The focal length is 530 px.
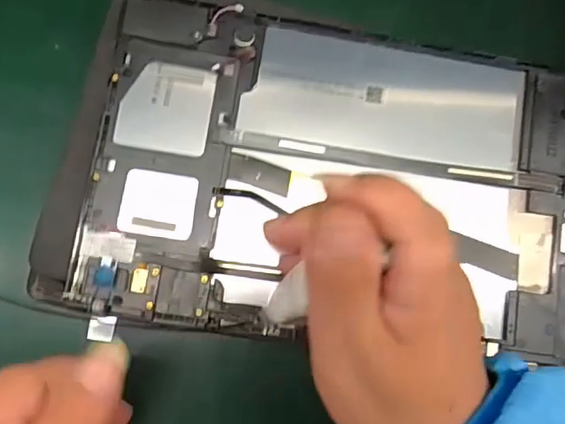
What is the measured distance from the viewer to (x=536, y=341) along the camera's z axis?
0.24 m

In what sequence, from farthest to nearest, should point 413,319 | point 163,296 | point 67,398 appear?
point 163,296, point 67,398, point 413,319

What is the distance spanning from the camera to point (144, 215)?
23.9 cm

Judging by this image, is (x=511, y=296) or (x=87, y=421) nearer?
(x=87, y=421)

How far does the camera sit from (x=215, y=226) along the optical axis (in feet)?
0.79

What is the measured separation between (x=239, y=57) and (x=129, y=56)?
0.165 feet

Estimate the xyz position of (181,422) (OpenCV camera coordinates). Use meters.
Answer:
(-0.052, 0.109, 0.272)

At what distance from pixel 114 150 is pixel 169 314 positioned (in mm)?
78

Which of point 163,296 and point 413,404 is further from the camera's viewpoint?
point 163,296

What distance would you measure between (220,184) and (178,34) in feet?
0.24

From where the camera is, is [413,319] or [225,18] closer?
[413,319]

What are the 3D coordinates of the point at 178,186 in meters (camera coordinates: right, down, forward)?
(-0.047, -0.012, 0.242)

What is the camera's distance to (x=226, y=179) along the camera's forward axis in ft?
0.80

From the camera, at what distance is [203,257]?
9.35 inches

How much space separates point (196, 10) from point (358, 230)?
0.508 feet

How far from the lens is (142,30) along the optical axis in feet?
0.82

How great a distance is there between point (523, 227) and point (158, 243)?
0.564 ft

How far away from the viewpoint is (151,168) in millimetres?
243

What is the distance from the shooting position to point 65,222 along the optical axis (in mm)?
244

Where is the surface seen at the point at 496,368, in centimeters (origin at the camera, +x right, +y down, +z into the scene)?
(8.2, 6.0, 19.9)

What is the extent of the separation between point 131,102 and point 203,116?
1.32 inches

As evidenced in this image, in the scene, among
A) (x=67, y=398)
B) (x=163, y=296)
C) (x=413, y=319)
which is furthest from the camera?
(x=163, y=296)

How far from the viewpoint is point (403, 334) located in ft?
0.54
